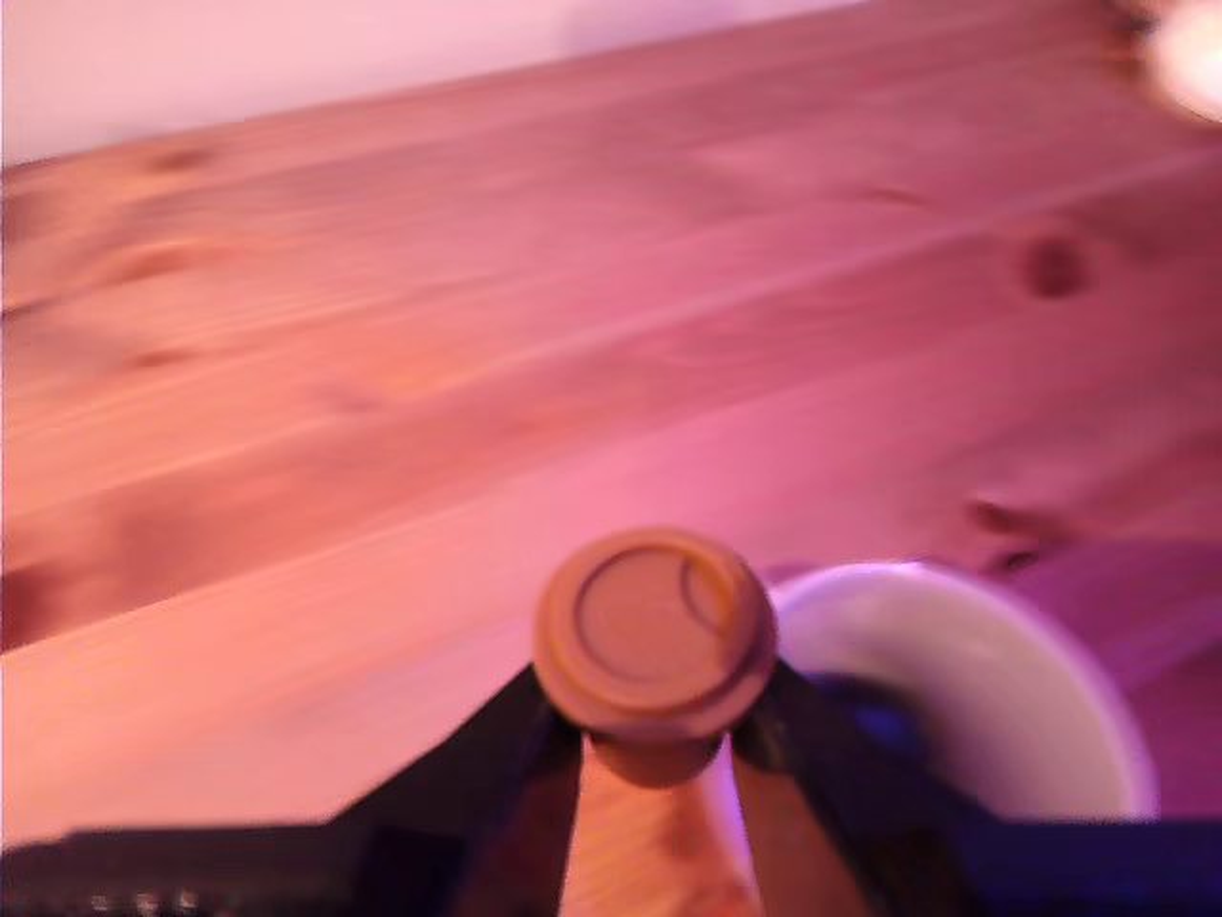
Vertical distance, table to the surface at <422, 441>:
0.0cm
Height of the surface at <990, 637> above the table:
7.1cm
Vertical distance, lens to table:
24.2cm
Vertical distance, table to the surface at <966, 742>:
3.8cm
